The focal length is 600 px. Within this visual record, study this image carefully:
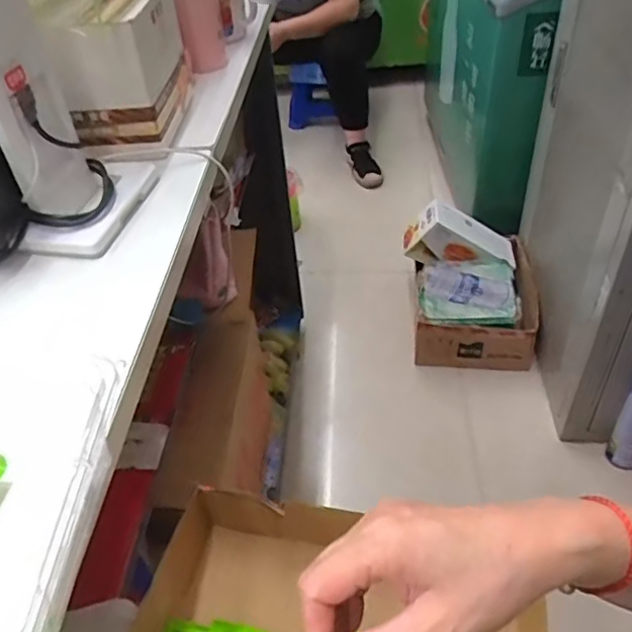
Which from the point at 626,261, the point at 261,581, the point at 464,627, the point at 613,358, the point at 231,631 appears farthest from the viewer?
the point at 613,358

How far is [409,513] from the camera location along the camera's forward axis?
295 millimetres

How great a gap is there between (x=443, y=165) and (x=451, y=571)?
2739 millimetres

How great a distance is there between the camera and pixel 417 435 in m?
1.47

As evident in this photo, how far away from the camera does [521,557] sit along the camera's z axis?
279mm

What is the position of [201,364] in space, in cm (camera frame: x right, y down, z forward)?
(-17.1, 7.2, 90.7)

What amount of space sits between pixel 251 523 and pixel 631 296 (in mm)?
903

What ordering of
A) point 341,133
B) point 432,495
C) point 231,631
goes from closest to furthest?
point 231,631 → point 432,495 → point 341,133

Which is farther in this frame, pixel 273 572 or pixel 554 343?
pixel 554 343

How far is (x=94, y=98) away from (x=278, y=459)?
0.87m

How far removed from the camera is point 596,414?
4.457ft

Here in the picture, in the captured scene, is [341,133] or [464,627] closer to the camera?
[464,627]

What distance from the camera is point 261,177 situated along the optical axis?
1.38 m

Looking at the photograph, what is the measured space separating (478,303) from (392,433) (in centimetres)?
39.5

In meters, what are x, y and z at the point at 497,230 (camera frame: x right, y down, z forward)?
(0.563, -0.269, 1.869)

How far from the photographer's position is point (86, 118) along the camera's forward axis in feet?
1.92

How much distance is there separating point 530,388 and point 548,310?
8.37 inches

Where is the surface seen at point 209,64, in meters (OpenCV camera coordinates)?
(-0.145, -0.342, 0.801)

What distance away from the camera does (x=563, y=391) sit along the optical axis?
1.41 meters

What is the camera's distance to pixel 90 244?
19.40 inches

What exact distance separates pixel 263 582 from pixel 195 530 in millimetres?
80

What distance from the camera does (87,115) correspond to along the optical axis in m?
0.58

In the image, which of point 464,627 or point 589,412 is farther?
point 589,412
